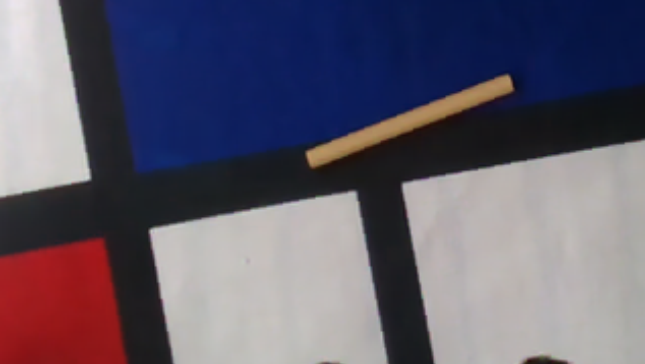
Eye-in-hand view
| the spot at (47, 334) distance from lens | 45.0 centimetres. |
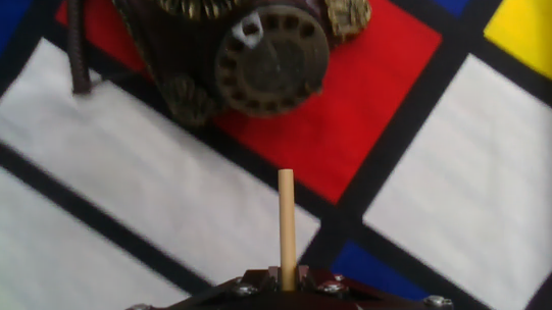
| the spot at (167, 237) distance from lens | 34.0 centimetres. |
